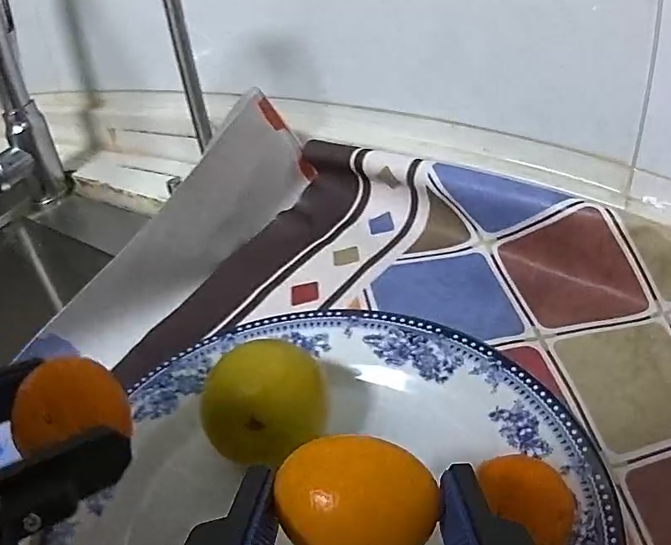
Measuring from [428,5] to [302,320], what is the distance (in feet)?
0.612

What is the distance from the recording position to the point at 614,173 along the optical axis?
0.251 meters

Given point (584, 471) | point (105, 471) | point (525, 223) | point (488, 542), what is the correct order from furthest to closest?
point (525, 223) > point (584, 471) > point (105, 471) > point (488, 542)

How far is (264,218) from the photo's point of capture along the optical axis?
0.324 metres

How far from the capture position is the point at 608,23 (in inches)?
8.18

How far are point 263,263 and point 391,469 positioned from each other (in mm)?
209

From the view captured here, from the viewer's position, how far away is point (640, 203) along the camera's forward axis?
0.797 ft

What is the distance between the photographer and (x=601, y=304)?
0.245m

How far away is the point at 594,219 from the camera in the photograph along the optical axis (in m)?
0.242

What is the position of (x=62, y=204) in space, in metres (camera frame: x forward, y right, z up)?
(0.454, -0.267, 0.074)

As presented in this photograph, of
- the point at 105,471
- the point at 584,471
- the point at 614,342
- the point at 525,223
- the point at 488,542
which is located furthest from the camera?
the point at 525,223

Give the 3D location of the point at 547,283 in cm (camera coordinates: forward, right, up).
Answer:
(26.2, 11.4, -0.4)

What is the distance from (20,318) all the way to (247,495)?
31.9 centimetres

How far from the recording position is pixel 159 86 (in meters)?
0.428

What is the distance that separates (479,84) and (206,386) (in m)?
0.216

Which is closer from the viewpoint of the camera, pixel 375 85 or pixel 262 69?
pixel 375 85

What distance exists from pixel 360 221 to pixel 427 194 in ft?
0.165

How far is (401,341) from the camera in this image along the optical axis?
0.227m

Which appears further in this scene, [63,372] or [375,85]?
[375,85]

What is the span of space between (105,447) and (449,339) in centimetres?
15.1

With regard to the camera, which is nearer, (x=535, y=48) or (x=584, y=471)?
(x=584, y=471)

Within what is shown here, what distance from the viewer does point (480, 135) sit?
0.289 metres

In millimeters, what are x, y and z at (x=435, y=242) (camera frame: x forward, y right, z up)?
(301, 59, 18)
